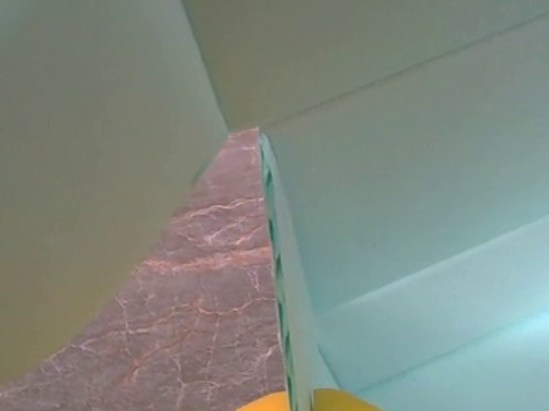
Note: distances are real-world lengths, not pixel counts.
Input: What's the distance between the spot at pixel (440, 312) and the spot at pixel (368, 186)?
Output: 66 millimeters
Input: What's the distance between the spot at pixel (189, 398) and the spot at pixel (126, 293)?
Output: 60 millimeters
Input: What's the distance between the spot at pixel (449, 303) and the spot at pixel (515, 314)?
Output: 27 millimeters
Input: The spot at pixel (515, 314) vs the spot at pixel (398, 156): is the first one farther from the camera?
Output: Yes
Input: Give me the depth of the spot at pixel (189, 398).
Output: 189 millimeters
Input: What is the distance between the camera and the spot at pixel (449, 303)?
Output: 166 millimeters
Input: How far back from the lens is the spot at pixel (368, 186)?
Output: 117 millimeters
